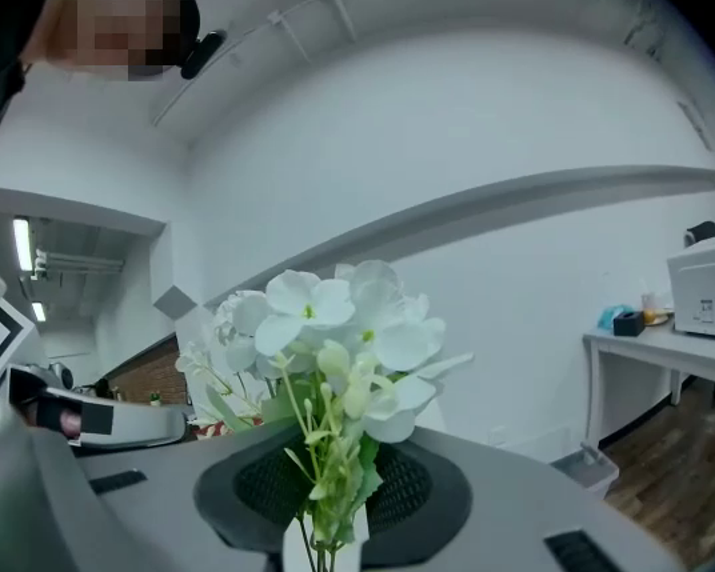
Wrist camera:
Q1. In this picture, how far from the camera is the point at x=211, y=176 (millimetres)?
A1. 1232 mm

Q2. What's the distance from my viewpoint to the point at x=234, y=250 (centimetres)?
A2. 107.2 cm

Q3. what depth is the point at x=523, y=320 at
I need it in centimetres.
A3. 77.3 cm

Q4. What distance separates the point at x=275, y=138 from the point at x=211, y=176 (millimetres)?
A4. 597 mm

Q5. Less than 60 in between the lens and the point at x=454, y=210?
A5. yes

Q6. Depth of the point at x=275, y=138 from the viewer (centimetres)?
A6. 109.2 cm

